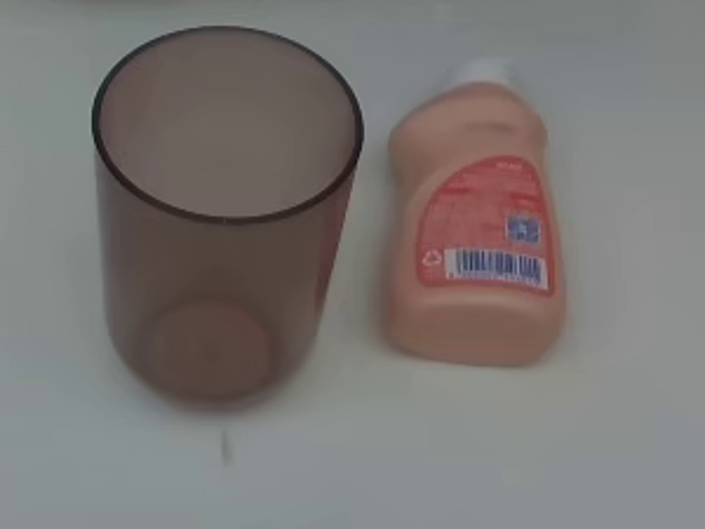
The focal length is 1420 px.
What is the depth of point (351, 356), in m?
0.437
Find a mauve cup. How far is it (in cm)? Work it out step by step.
Position in the image: (226, 128)
Edges: (229, 29), (229, 405)
Size in pixels = 405 - 29 = 376 px
Real size ≈ 10.9 cm
Depth = focal length · real size / size in pixels = 1420 · 10.9 / 376 = 41.2 cm
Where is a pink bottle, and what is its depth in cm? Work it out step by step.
Position in the image: (475, 288)
Edges: (403, 212), (553, 212)
Size in pixels = 553 - 403 = 150 px
Real size ≈ 4.6 cm
Depth = focal length · real size / size in pixels = 1420 · 4.6 / 150 = 43.5 cm
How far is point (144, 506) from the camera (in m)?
0.401
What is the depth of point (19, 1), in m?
0.523
